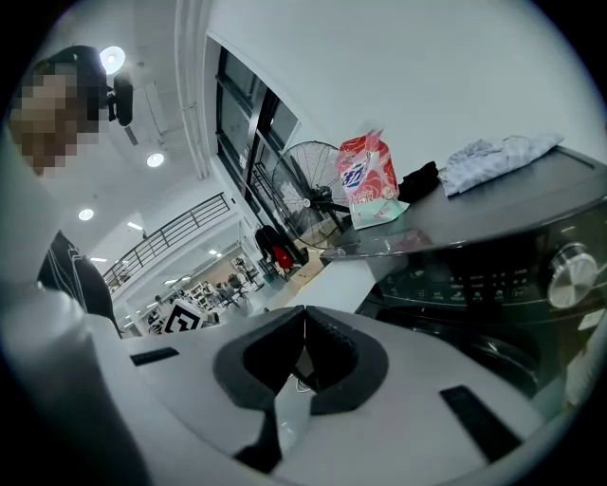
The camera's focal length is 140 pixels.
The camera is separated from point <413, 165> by 0.648 meters.
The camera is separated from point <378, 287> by 0.256 meters.
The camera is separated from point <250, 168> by 2.823 meters.
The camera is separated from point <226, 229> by 4.816 meters.
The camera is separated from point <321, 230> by 1.478 meters.
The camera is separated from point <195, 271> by 4.437 meters.
